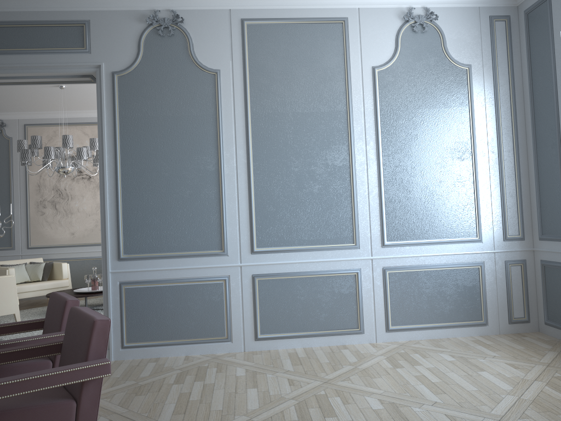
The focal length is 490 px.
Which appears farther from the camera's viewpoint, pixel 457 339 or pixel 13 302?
pixel 13 302

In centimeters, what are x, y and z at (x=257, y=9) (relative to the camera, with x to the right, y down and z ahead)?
(-18, -152, 383)

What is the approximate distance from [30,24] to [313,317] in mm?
3095

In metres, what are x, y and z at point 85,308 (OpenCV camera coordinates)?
(-0.91, 0.49, 2.25)

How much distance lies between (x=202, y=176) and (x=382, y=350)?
1871 millimetres

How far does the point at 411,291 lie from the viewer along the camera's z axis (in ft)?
12.6

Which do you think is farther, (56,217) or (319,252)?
(56,217)

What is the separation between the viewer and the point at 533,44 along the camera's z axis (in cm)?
381

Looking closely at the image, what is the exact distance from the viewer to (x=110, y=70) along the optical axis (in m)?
3.72

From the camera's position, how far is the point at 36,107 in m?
6.86

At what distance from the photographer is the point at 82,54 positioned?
3.70m

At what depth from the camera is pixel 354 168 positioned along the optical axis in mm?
3826

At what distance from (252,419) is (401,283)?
6.00 feet

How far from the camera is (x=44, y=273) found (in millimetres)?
6550

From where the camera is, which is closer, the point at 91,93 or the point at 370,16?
the point at 370,16

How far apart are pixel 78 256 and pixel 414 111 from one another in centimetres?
543

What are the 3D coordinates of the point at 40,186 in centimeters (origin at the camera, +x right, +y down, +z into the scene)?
(-353, -23, 716)

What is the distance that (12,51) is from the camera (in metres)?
3.65

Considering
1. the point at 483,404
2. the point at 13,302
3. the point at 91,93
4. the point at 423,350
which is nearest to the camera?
the point at 483,404

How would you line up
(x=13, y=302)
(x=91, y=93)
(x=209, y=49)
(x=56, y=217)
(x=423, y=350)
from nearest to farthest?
1. (x=423, y=350)
2. (x=209, y=49)
3. (x=13, y=302)
4. (x=91, y=93)
5. (x=56, y=217)

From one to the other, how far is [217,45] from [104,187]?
1.39 metres

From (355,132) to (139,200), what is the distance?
1.76m

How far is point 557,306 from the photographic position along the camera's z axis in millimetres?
3659
